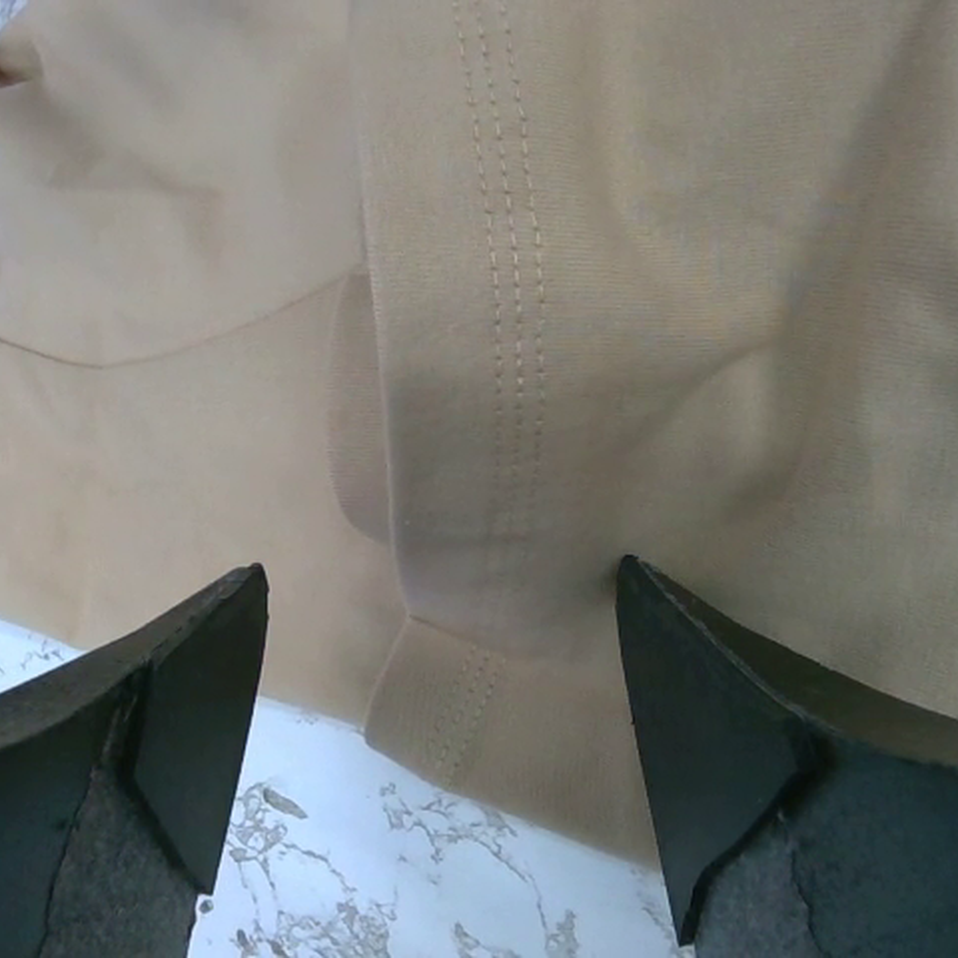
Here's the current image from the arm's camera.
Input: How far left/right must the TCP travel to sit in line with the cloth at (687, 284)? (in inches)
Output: right: 1.5 inches
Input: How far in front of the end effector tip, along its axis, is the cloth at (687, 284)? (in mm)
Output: 21 millimeters
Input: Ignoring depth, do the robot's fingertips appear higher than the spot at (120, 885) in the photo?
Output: yes
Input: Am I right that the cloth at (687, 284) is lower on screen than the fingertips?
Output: no
